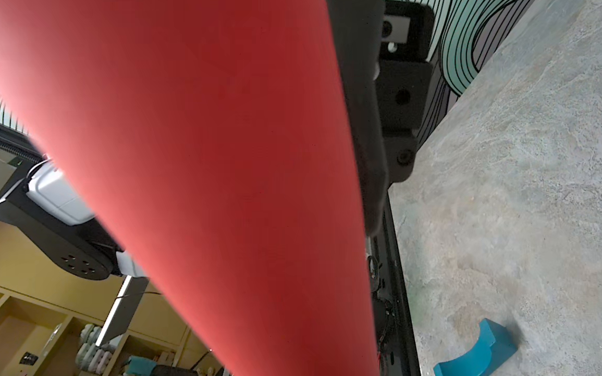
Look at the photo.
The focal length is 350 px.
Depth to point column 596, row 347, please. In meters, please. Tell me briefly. The estimated depth of point column 596, row 347 from the camera is 0.228 meters.
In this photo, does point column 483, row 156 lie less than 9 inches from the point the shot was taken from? No
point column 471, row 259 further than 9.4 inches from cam Yes
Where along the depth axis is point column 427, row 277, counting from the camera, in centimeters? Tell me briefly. Point column 427, row 277 sits 43.5 centimeters from the camera.
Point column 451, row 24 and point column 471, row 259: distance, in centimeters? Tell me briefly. Straight-line distance, point column 451, row 24 to point column 471, row 259: 37.0 centimeters.
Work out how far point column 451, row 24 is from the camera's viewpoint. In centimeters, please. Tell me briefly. Measured from the camera, point column 451, row 24 is 55.7 centimeters away.
